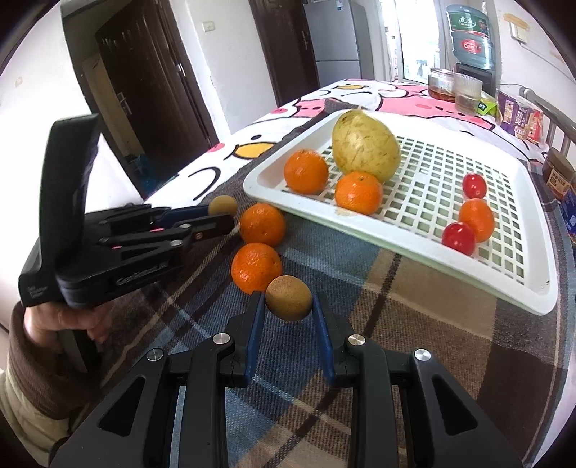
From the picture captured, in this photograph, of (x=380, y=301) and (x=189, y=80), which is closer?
(x=380, y=301)

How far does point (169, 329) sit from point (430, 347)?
20.3 centimetres

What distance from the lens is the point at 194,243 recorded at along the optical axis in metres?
0.222

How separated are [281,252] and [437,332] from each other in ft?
0.468

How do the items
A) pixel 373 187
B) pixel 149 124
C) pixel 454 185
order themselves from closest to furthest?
pixel 373 187, pixel 454 185, pixel 149 124

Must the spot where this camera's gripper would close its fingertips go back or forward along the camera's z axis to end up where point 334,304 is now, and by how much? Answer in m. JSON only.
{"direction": "forward", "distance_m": 0.022}

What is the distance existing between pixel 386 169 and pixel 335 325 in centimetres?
14.9

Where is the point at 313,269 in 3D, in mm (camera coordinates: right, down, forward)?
(21, 23, 174)

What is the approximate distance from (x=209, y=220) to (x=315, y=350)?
12.4 cm

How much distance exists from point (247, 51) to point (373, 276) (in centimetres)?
196.0

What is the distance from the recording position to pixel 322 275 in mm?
169

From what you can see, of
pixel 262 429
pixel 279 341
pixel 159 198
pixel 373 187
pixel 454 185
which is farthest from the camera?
pixel 159 198

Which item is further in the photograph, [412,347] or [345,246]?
[345,246]

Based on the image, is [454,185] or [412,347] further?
[454,185]

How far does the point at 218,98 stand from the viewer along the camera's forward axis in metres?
1.349

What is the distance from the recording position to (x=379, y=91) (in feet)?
1.642

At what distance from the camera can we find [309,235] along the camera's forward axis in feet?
0.649

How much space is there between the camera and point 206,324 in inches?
6.26

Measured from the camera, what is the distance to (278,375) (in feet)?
0.410

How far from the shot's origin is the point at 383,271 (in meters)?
0.159

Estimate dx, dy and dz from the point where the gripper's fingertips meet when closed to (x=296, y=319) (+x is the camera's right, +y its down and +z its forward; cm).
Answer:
(0.4, 0.7, -1.2)

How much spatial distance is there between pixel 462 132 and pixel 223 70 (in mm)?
1635

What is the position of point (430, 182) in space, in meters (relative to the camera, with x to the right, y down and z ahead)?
(0.159, -0.063, 0.200)

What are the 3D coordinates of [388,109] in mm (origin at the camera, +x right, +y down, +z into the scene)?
(230, -293, 397)

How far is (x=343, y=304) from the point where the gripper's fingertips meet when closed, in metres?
0.046

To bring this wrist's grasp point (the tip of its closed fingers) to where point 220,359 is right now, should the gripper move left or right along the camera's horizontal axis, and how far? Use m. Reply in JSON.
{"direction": "left", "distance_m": 0.025}

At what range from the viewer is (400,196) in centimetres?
19.5
